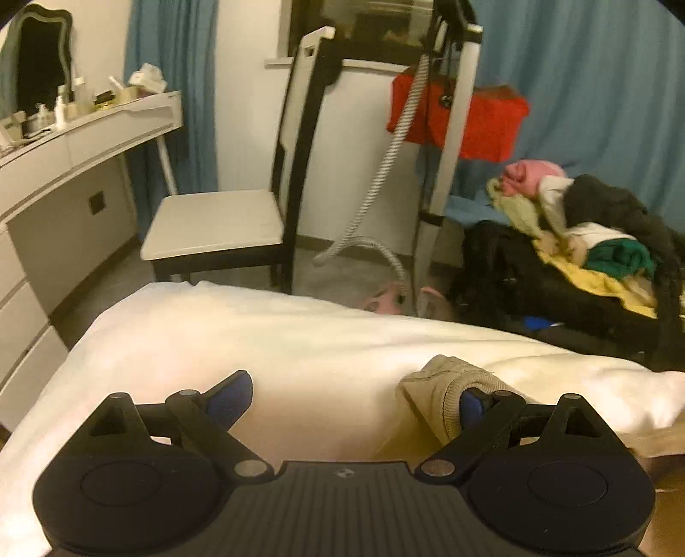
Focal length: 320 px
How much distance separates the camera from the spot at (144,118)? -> approx. 80.8 cm
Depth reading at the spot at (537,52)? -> approx. 67.9 cm
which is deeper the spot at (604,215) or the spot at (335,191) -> the spot at (335,191)
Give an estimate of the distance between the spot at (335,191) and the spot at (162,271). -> approx. 73.7 cm
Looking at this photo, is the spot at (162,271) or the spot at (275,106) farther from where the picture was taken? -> the spot at (275,106)
